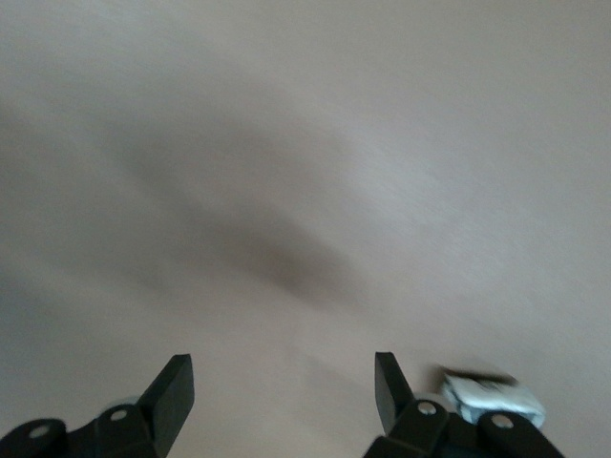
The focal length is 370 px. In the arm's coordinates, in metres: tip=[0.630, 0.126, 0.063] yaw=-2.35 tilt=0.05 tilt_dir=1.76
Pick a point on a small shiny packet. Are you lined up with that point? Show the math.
Small shiny packet: at (491, 397)
Spot straight below the gripper: (292, 310)
Error right in the picture ≈ 0.116 m
Error up in the picture ≈ -0.046 m
Picture right, in the arm's axes = (cos(yaw), sin(yaw)) = (cos(-2.35), sin(-2.35)) = (-0.703, -0.711)
Picture up, in the arm's axes = (-sin(yaw), cos(yaw)) = (0.711, -0.703)
Move = error right · picture right + error up · picture up = 0.116 · (-0.703, -0.711) + (-0.046) · (0.711, -0.703) = (-0.114, -0.050) m
New position = tip + move = (0.630, 0.126) + (-0.114, -0.050) = (0.516, 0.076) m
Length of the move = √((-0.114)² + (-0.050)²) = 0.124 m
Lined up (within 0.02 m)? 0.124 ≥ 0.02, so no
